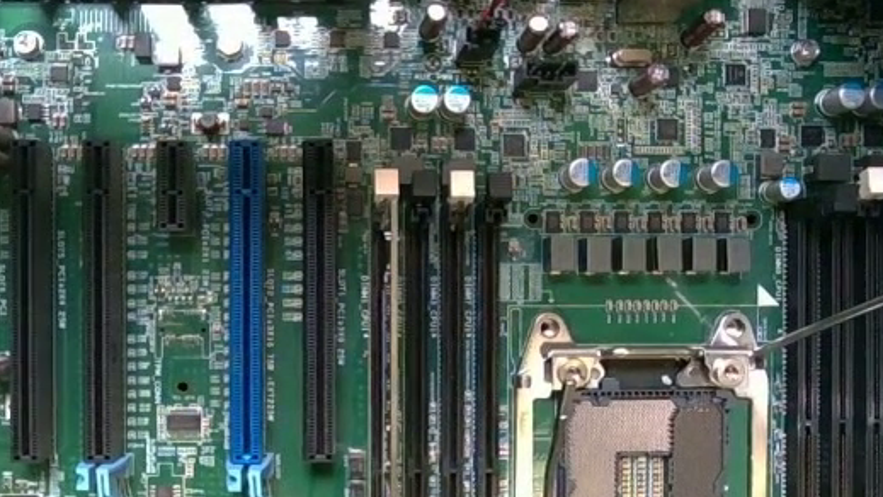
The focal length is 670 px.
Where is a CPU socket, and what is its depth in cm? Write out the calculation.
Position in the image: (642, 474)
Opposite edges: (513, 457), (769, 477)
Apparent size = √((769 - 513)² + (477 - 457)²) = 257 px
Real size ≈ 7.9 cm
Depth = focal length · real size / apparent size = 670 · 7.9 / 257 = 20.6 cm
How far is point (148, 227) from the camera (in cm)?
19.5
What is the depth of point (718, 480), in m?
0.198
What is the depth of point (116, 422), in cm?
19.2
